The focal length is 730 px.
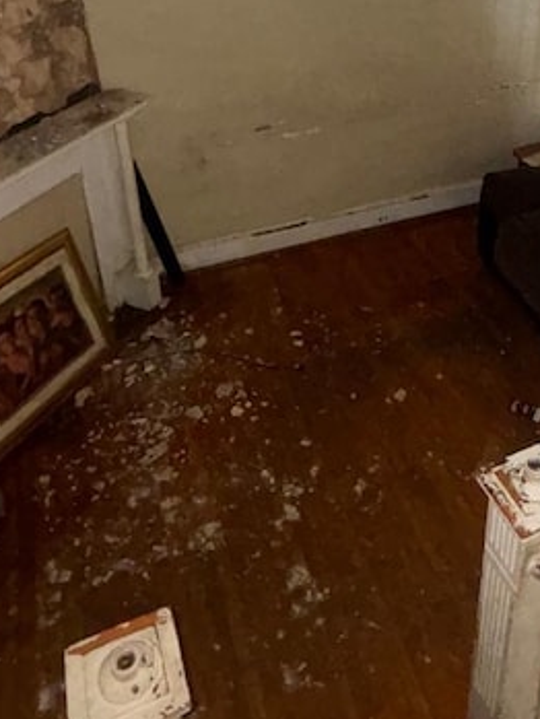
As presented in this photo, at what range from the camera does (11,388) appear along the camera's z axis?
10.0ft

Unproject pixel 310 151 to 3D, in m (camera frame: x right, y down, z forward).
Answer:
(0.21, -1.09, 3.65)

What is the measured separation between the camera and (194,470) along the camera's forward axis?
300cm

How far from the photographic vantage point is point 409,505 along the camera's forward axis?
279 centimetres

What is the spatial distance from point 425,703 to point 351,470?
2.63 ft

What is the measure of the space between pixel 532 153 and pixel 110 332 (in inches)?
92.0

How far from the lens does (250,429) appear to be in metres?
3.09

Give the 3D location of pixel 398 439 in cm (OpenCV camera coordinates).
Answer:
(52, 28, 299)

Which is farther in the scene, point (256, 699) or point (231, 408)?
point (231, 408)

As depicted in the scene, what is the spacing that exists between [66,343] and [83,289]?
0.74ft

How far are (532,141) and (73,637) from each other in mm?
3266

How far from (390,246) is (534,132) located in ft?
3.76

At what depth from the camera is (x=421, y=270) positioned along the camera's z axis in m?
3.71

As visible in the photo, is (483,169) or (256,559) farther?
(483,169)

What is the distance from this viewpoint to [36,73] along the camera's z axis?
2845mm

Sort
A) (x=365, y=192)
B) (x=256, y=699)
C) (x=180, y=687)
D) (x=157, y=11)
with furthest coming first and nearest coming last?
(x=365, y=192) > (x=157, y=11) > (x=256, y=699) > (x=180, y=687)

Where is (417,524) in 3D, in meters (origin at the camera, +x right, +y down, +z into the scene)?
(0.53, 0.53, 2.74)

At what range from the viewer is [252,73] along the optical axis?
3278 millimetres

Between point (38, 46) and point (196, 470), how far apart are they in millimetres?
1759

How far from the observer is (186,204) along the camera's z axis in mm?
3636

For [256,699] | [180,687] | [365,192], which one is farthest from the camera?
[365,192]

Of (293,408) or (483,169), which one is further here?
(483,169)

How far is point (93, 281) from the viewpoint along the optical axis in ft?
11.1
